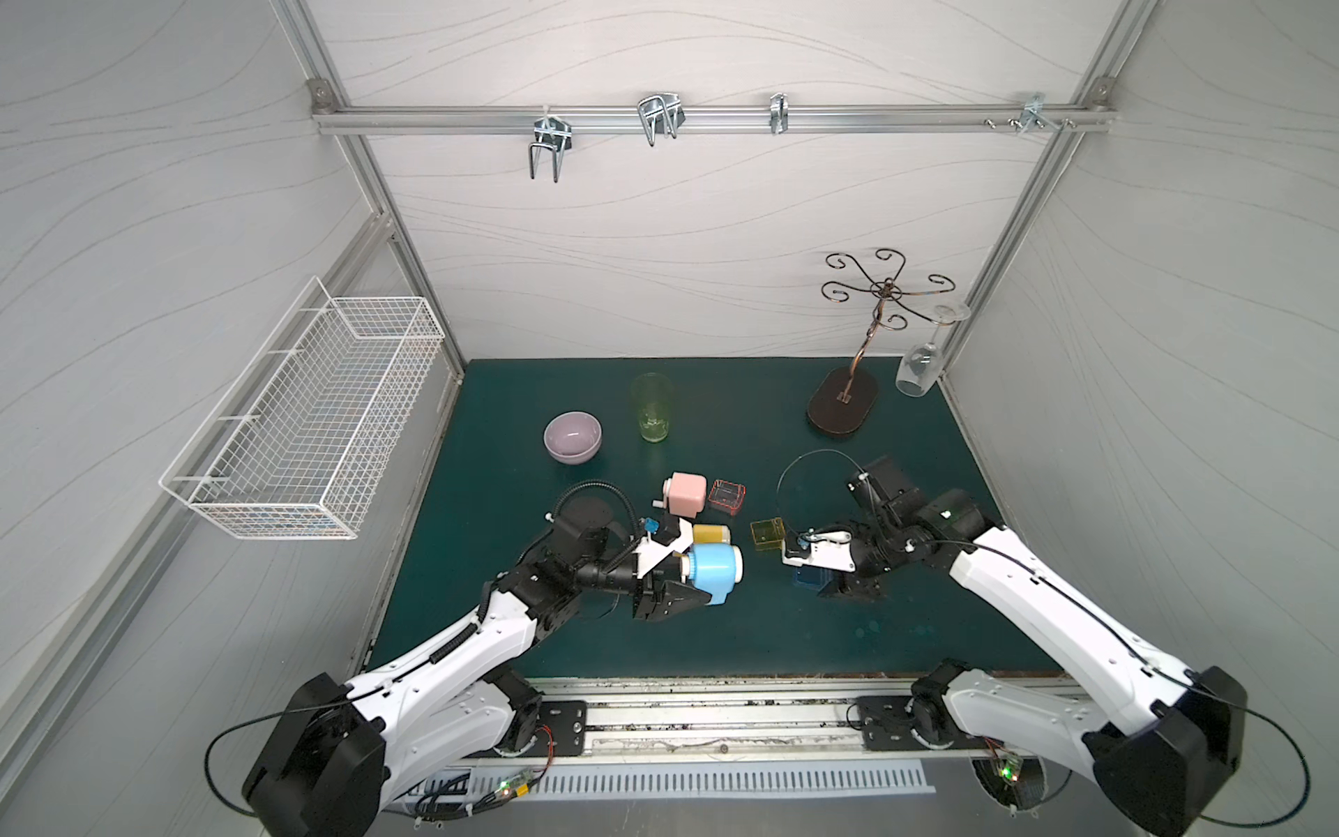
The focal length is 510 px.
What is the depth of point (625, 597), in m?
0.71
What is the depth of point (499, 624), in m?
0.54
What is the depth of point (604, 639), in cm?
85.2
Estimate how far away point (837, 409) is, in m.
1.13
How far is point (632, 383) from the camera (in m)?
1.01
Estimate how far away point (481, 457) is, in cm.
105.8
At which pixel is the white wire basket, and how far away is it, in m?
(335, 389), 0.756 m
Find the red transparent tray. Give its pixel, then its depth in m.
(729, 500), 0.995 m
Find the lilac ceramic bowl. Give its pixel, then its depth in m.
(574, 436), 1.047 m
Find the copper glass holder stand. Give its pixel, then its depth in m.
(846, 397), 1.144 m
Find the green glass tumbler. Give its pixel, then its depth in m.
(651, 390), 1.009 m
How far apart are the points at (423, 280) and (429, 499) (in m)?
0.45
